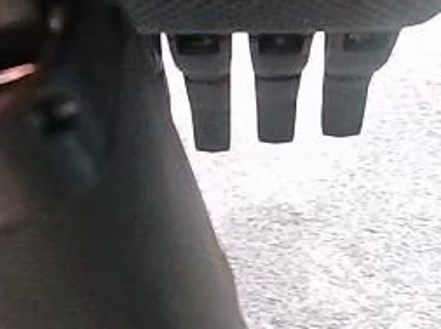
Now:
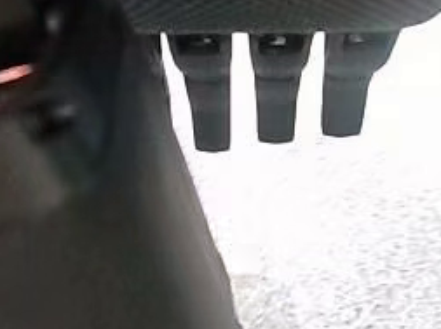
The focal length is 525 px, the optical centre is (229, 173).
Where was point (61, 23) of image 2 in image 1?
on the gripper
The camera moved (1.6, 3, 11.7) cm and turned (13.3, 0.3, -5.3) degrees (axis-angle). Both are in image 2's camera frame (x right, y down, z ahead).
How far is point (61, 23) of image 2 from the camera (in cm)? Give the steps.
Match in image 1: it moves with the camera, so can't triangulate
Depth by eye ≈ 5.8 cm
